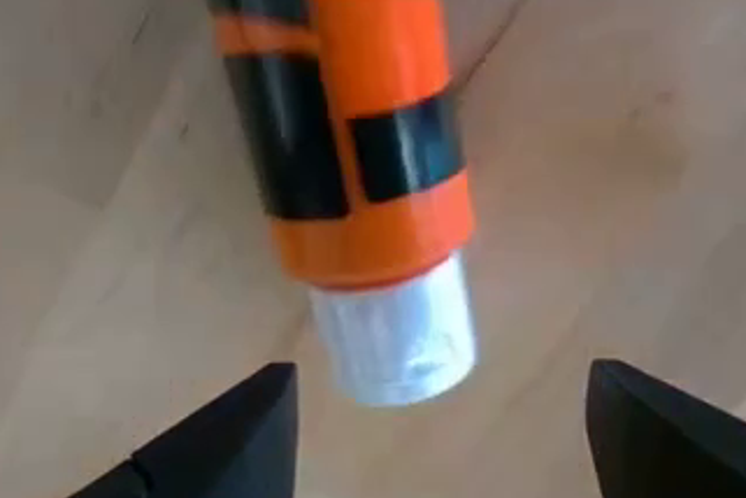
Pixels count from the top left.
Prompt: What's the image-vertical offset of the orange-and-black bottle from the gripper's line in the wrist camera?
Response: Up: 4.3 centimeters.

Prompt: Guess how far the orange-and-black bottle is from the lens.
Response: 10.4 centimeters.

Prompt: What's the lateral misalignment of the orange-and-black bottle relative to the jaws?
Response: Left: 1.8 centimeters.

